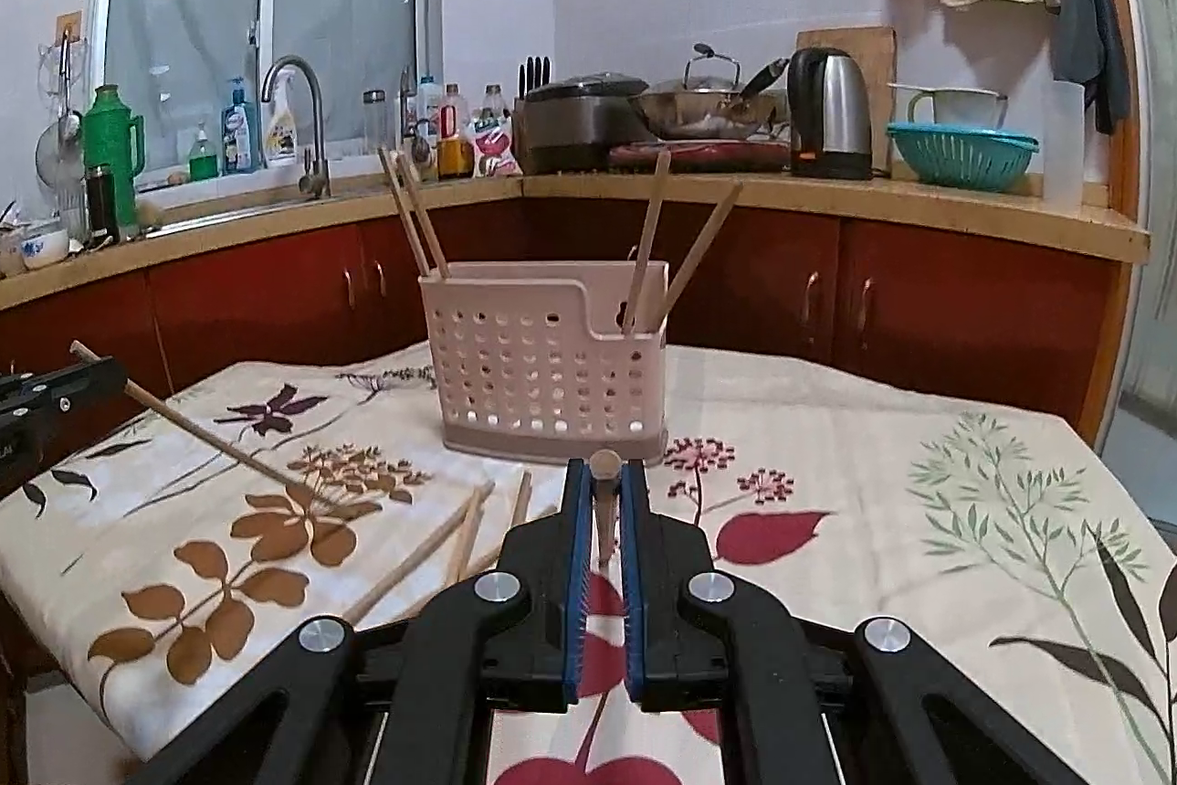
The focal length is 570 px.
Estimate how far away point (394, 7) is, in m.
1.567
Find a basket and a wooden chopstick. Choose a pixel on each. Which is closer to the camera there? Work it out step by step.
Basket: at (537, 369), depth ≈ 41.6 cm
Wooden chopstick: at (446, 530), depth ≈ 35.4 cm
Depths: 35.4 < 41.6
Answer: wooden chopstick
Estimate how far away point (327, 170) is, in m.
1.288
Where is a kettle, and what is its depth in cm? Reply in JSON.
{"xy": [825, 80], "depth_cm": 80.9}
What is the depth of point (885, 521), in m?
0.336
